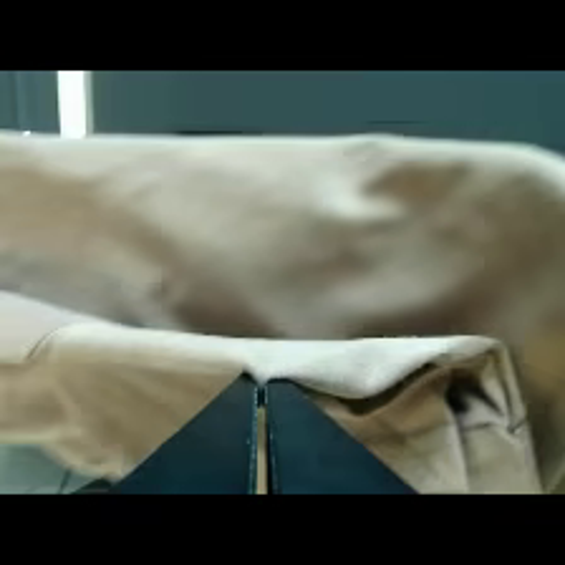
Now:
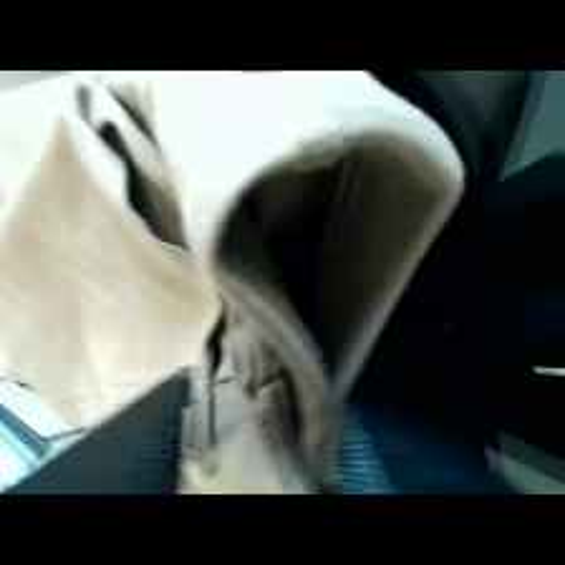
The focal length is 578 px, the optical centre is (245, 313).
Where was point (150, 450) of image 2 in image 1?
on the gripper
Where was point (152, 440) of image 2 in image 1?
on the gripper
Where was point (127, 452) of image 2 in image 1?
on the gripper
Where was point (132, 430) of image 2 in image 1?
on the gripper
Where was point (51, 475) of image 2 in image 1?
on the gripper
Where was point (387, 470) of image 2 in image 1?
on the gripper
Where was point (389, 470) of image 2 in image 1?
on the gripper
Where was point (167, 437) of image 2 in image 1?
on the gripper
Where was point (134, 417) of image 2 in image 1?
on the gripper
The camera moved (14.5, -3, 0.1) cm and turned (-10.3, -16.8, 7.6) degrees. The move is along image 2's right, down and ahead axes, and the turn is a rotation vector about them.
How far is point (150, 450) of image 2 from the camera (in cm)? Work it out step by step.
Match in image 1: it moves with the camera, so can't triangulate
Depth by eye ≈ 12.5 cm
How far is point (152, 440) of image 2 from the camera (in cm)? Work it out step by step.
Match in image 1: it moves with the camera, so can't triangulate
Depth by eye ≈ 12.7 cm
